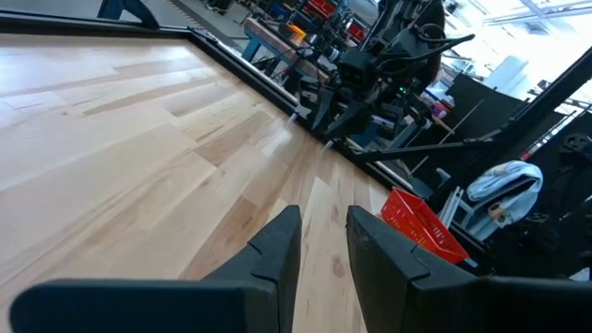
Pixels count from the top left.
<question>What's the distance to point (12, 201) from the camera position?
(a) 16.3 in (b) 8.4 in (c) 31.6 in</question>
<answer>(b)</answer>
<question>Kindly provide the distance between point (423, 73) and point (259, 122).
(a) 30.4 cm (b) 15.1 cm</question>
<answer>(a)</answer>
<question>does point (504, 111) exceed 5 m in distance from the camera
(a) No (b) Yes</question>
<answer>(a)</answer>
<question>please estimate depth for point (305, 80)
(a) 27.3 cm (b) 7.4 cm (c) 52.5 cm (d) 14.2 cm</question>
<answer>(c)</answer>
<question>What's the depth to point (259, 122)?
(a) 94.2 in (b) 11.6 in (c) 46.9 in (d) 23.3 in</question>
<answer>(d)</answer>
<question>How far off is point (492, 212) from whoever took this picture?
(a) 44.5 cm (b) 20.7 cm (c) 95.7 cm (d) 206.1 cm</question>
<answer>(d)</answer>
